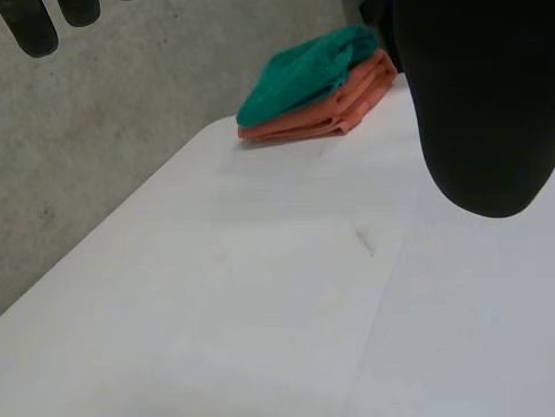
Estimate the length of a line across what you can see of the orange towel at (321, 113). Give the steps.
Actual size ≈ 22.5 cm
Opposite edges: (275, 140), (395, 72)
Size in pixels = √((395 - 275)² + (140 - 72)²) = 138 px
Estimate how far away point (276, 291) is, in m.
0.408
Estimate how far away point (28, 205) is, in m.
0.705
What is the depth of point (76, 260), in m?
0.694
